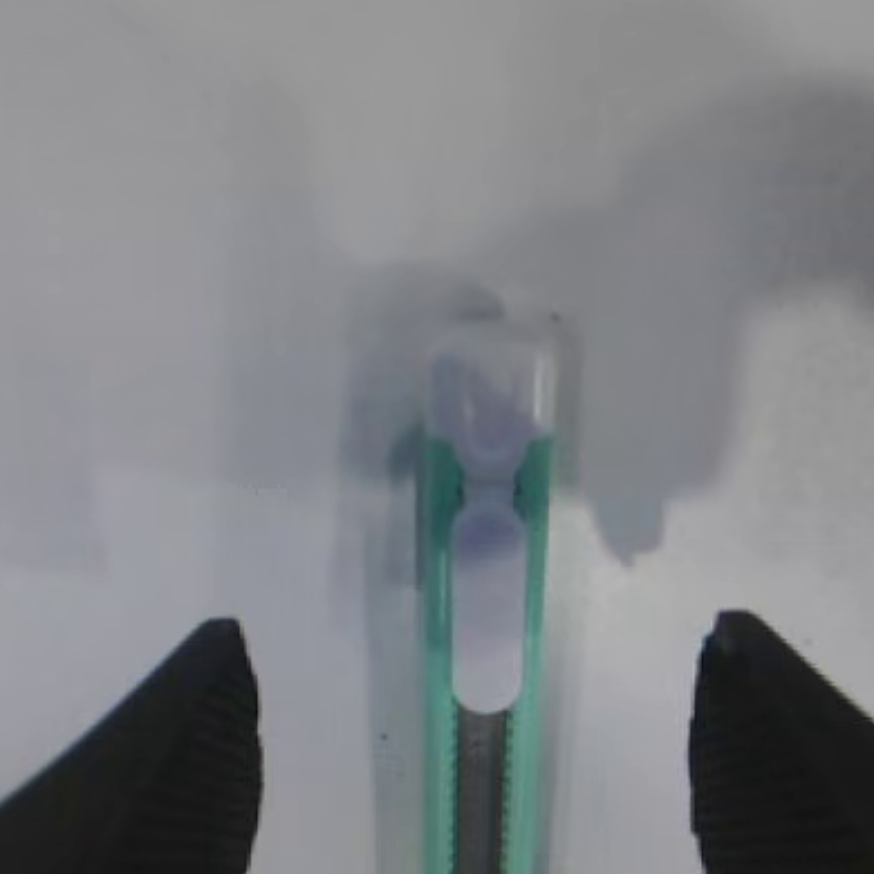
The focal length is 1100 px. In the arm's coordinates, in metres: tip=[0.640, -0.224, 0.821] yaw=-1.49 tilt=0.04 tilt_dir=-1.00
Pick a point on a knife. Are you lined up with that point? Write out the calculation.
Knife: at (482, 662)
Going straight down, the gripper lands at: (465, 586)
Offset right in the image ≈ 0.002 m
Offset up in the image ≈ -0.010 m
Image right, in the arm's axes = (cos(yaw), sin(yaw)) = (cos(-1.49), sin(-1.49)) = (0.081, -0.997)
Image up, in the arm's axes = (-sin(yaw), cos(yaw)) = (0.997, 0.081)
Move = offset right · image right + offset up · image up = 0.002 · (0.081, -0.997) + (-0.010) · (0.997, 0.081) = (-0.010, -0.003) m
Target = tip + move = (0.640, -0.224) + (-0.010, -0.003) = (0.630, -0.227) m
Distance to move = √((-0.010)² + (-0.003)²) = 0.010 m
Lined up (within 0.02 m)? 0.010 < 0.02, so yes
